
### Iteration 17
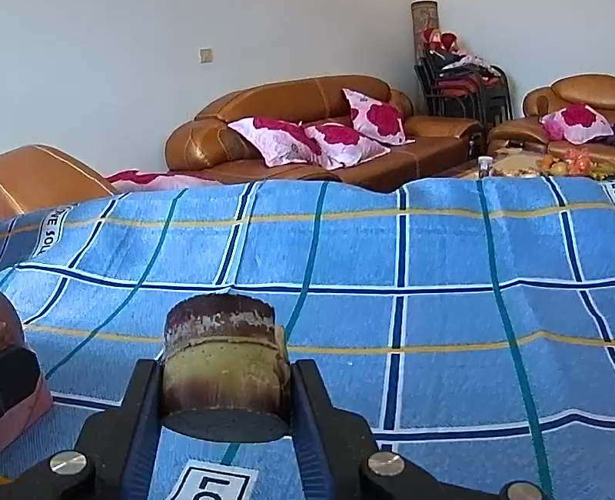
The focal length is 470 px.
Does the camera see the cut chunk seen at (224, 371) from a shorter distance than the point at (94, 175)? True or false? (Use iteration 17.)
true

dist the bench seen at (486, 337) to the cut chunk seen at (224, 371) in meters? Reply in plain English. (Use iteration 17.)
Estimated: 0.24 m.


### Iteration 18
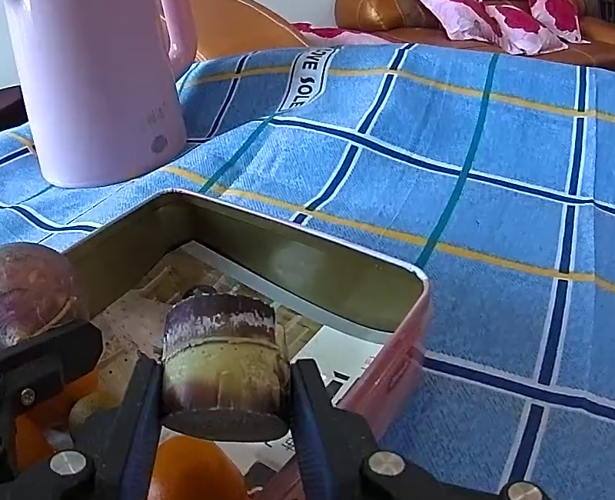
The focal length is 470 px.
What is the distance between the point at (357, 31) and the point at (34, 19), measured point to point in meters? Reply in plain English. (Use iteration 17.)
About 2.54 m.

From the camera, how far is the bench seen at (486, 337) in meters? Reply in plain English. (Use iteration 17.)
That's 0.30 m.

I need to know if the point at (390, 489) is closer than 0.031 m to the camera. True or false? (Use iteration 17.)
false

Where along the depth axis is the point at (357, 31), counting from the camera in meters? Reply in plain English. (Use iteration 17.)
Around 3.59 m.

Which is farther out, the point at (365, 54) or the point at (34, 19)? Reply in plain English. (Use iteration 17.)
My answer is the point at (365, 54).

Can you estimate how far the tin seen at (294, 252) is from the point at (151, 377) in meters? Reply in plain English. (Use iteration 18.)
0.11 m or so.

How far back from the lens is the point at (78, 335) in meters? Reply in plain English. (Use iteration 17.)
The camera is 0.34 m from the point at (78, 335).

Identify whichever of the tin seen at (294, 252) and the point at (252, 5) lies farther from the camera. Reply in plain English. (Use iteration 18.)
The point at (252, 5) is deeper.

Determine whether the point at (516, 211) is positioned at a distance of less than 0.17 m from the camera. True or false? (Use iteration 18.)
false

